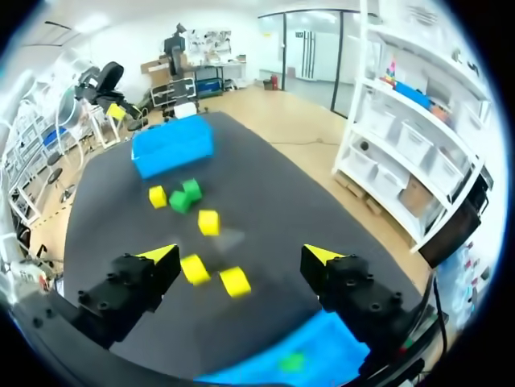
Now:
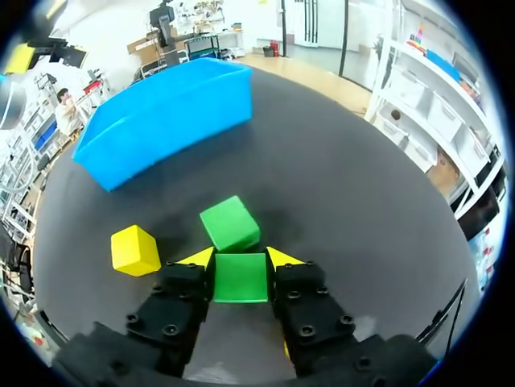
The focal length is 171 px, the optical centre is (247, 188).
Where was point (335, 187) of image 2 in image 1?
[237, 183]
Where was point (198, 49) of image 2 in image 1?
[204, 78]
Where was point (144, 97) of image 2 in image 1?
[164, 135]
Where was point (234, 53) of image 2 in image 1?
[236, 84]
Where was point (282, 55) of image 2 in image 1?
[281, 88]
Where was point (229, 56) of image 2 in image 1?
[232, 87]
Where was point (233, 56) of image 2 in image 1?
[236, 87]
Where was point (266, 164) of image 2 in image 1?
[213, 173]
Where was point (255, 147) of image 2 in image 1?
[211, 167]
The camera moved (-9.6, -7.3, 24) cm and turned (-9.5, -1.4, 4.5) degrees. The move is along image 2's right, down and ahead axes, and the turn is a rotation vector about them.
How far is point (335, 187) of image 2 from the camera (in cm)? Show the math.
Match in image 1: (237, 183)
Lens distortion: too large to triangulate
Estimated depth ≈ 14.1 cm
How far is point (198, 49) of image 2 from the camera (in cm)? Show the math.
Match in image 1: (204, 78)
Lens distortion: too large to triangulate
Estimated depth ≈ 252.6 cm
